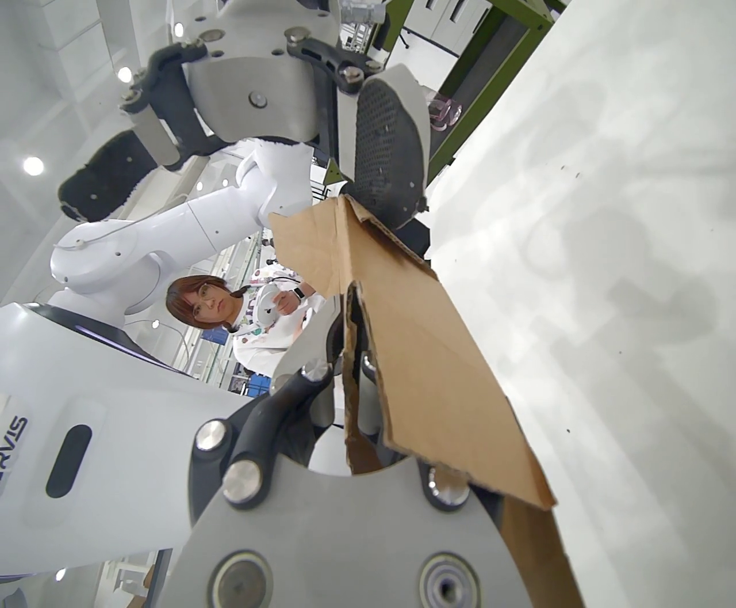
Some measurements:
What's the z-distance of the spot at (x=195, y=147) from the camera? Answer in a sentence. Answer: Along the camera's viewing axis, the spot at (x=195, y=147) is 129 millimetres out.
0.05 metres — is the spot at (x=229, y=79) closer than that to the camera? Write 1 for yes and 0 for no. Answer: 0
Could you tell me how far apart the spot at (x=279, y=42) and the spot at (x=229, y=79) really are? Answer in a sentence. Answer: The real-world distance between the spot at (x=279, y=42) and the spot at (x=229, y=79) is approximately 26 millimetres.
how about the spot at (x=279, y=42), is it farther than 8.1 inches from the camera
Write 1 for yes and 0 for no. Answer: 0
